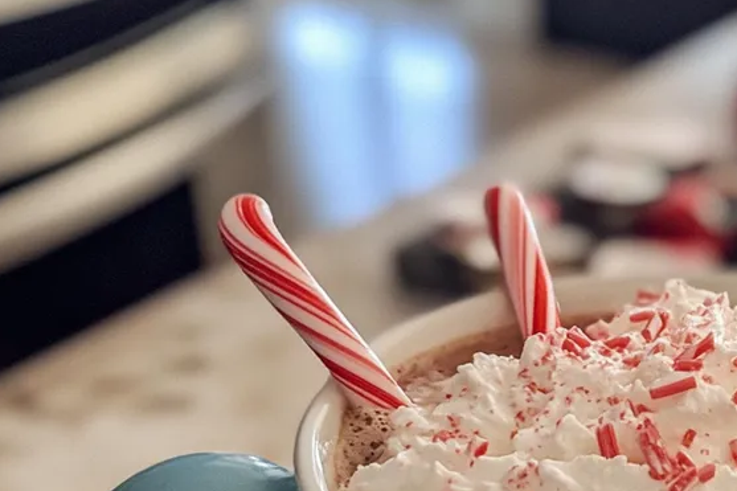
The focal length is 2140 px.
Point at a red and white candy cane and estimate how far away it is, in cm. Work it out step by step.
Position in the image: (304, 303)
Edge pixels: (225, 204), (390, 408)
Size in the image = √((390 - 225)² + (408 - 204)²) = 262 px
Real size ≈ 4.1 cm
Distance = focal length · real size / size in the image = 2140 · 4.1 / 262 = 33.5 cm
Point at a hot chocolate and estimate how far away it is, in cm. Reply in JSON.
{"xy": [674, 469], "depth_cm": 31.2}
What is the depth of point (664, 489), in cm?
31.0
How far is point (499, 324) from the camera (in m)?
0.373
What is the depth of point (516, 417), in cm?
33.1
